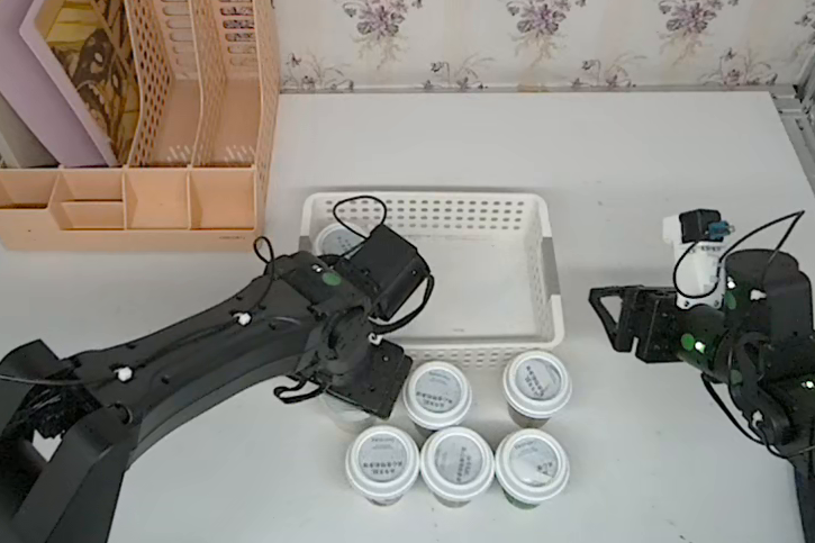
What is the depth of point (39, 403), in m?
0.483
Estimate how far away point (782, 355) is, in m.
0.659
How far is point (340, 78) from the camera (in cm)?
125.5
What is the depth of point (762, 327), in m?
0.661
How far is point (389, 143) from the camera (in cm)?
117.2
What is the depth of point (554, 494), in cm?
79.1
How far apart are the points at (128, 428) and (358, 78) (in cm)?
85.5
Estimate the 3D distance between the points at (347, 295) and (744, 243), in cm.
37.1
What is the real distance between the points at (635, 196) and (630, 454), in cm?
36.8
